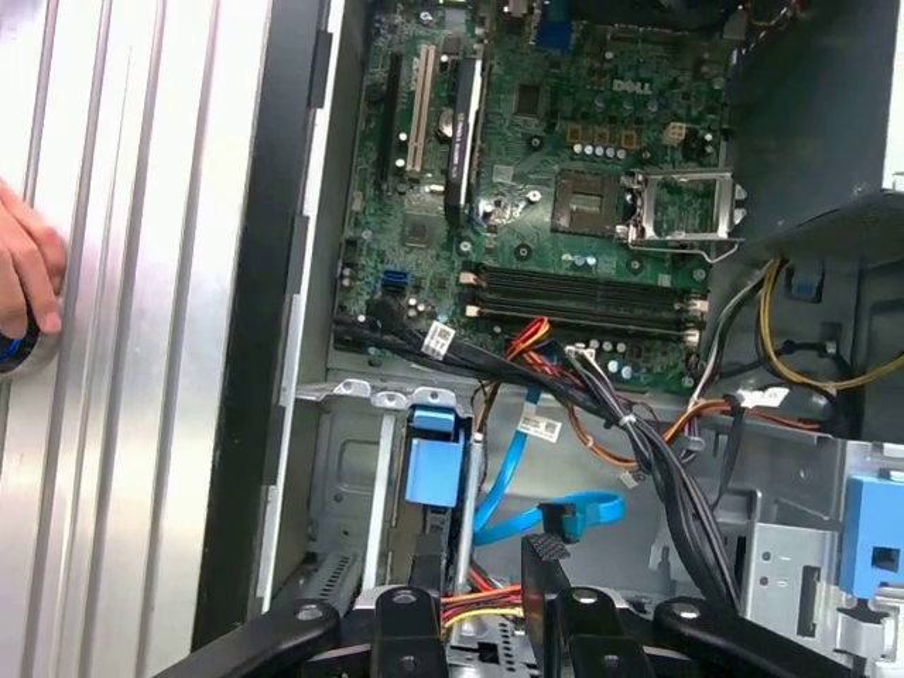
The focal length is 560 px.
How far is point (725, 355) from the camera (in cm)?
38.0
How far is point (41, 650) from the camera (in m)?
0.391
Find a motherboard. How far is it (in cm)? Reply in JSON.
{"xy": [523, 130], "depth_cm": 38.0}
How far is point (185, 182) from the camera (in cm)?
39.9
